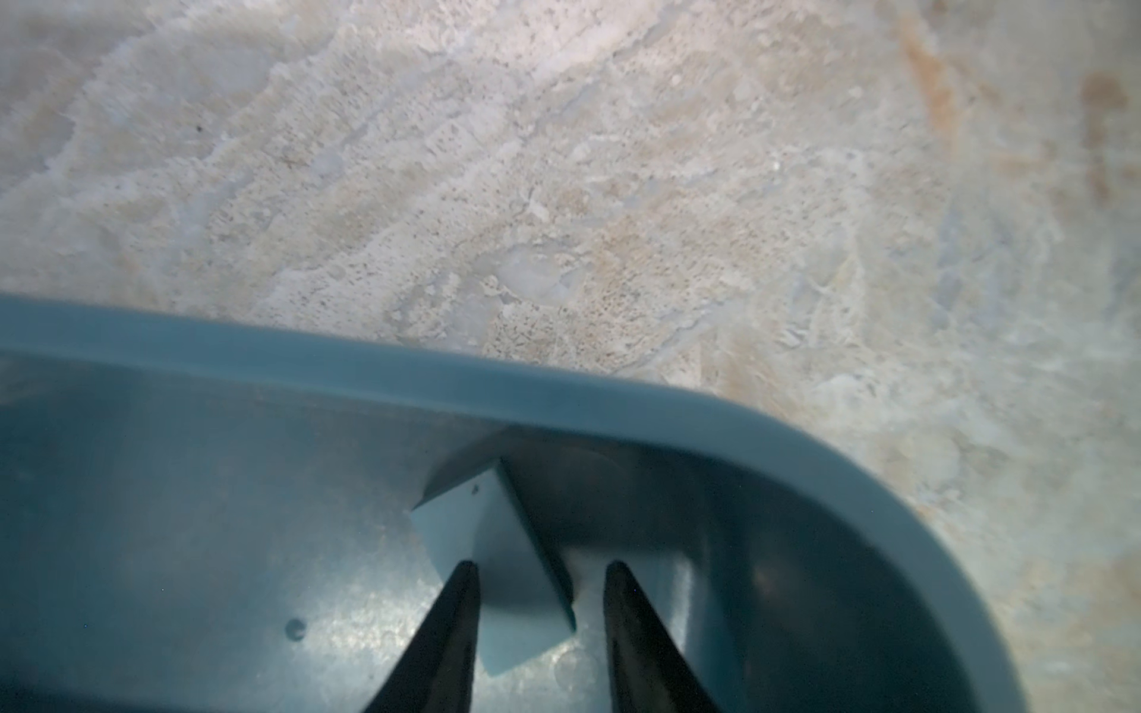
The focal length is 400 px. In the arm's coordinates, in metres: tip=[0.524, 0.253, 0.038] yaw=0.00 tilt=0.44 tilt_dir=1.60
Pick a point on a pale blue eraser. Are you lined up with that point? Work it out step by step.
Pale blue eraser: at (456, 524)
Spot straight below the gripper: (548, 578)
Offset right in the image ≈ -0.023 m
Offset up in the image ≈ 0.013 m
Image right, in the arm's axes = (cos(yaw), sin(yaw)) = (cos(0.00), sin(0.00)) = (1.000, 0.000)
Image up, in the arm's axes = (-sin(yaw), cos(yaw)) = (0.000, 1.000)
Move = offset right * image right + offset up * image up = -0.023 * (1.000, 0.000) + 0.013 * (0.000, 1.000) = (-0.023, 0.013) m
Goal = tip + move = (0.524, 0.253) + (-0.023, 0.013) = (0.501, 0.266) m
Distance to move = sqrt((-0.023)^2 + 0.013^2) = 0.026 m
Lined up (within 0.02 m)? 0.026 >= 0.02, so no
